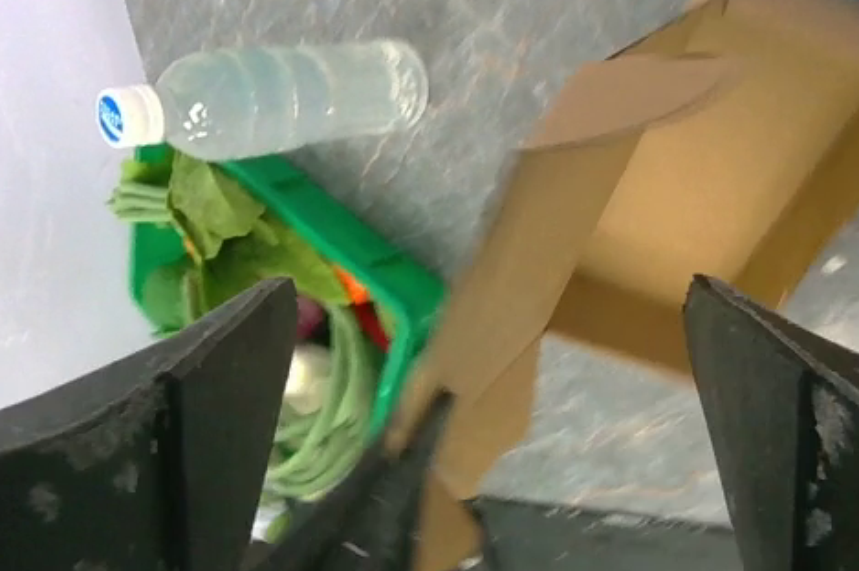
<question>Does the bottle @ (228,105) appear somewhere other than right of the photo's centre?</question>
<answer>Yes.</answer>
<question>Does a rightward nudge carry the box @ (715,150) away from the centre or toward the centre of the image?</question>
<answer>Away from the centre.</answer>
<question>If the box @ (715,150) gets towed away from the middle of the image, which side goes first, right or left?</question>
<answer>Right.</answer>
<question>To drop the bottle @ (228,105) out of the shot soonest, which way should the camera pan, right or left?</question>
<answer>Right.</answer>
